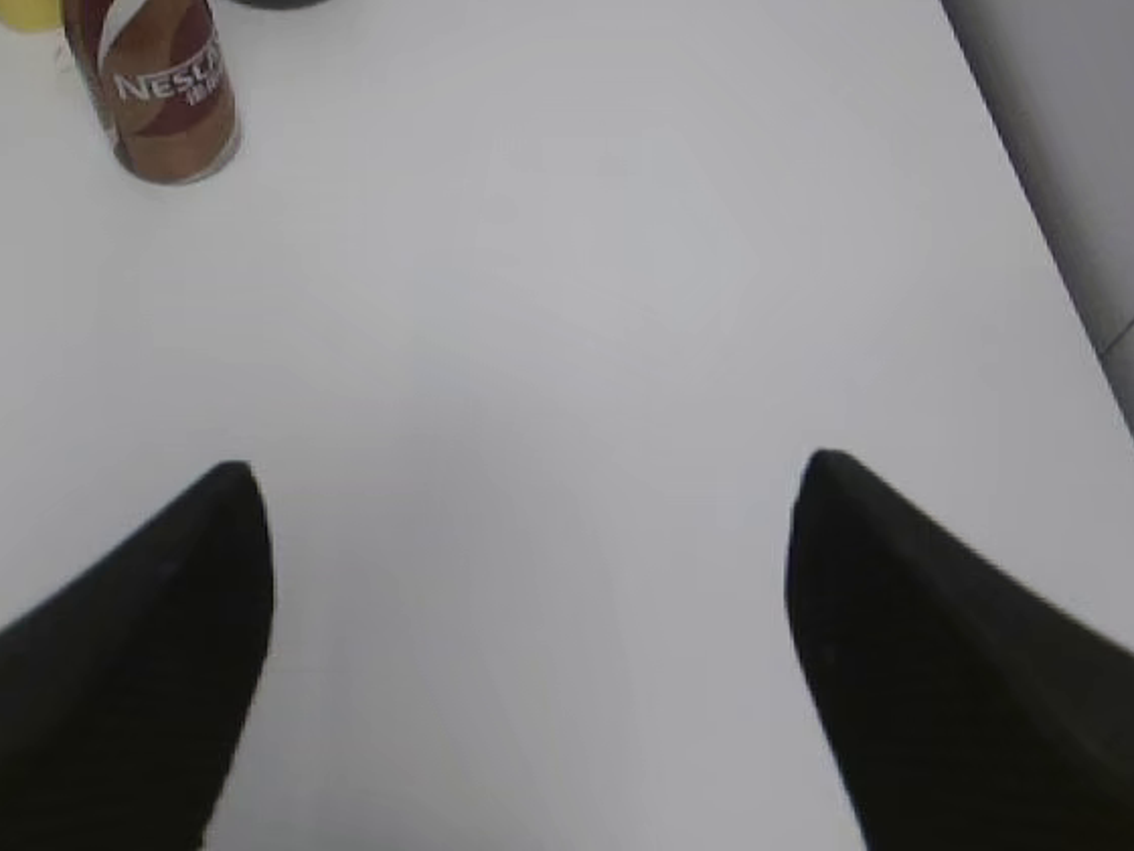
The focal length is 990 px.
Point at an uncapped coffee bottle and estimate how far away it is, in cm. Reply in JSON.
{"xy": [150, 57], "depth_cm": 38.9}
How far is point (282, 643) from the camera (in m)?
0.333
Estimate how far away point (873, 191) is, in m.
0.455
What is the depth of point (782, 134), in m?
0.472
